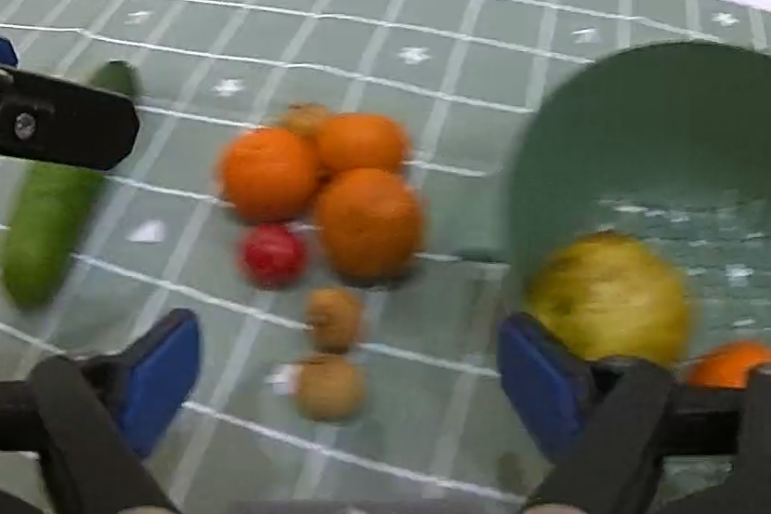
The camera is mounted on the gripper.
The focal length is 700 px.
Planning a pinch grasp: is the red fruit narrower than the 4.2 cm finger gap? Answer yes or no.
Yes.
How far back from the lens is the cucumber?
The range from the camera to the cucumber is 31.0 cm.
